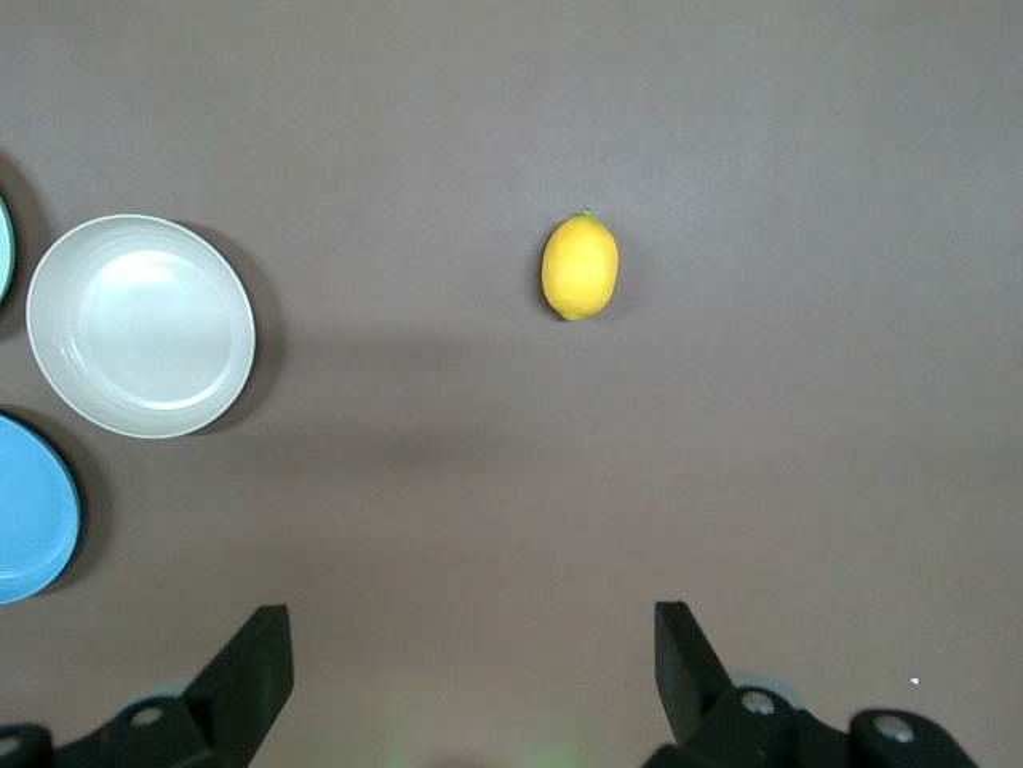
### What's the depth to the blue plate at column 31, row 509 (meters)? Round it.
0.59 meters.

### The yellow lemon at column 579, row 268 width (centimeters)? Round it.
6 centimeters.

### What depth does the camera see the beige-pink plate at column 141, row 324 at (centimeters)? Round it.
56 centimeters.

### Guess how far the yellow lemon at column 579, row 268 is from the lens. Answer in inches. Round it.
20 inches.

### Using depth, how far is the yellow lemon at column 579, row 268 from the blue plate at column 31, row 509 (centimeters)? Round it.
57 centimeters.

